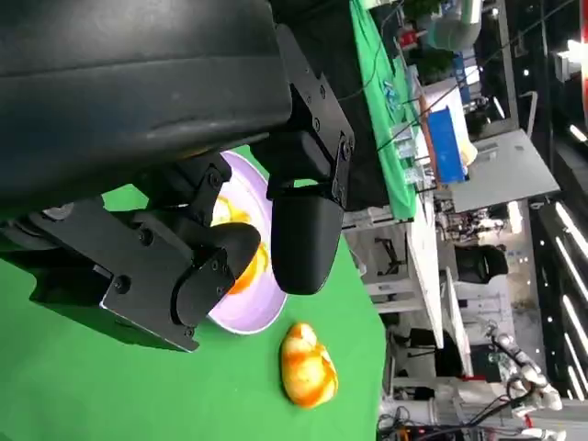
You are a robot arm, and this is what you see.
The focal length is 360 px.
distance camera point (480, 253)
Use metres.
Approximately 3.382 m.

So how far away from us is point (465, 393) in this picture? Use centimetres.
Approximately 240.1 cm.

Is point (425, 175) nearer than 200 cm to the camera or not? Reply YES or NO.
YES.

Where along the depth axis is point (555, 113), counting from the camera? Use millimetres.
Approximately 4692 mm.

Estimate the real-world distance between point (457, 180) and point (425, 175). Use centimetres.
Approximately 9.5 cm.

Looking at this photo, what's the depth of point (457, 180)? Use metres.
Approximately 1.131 m.

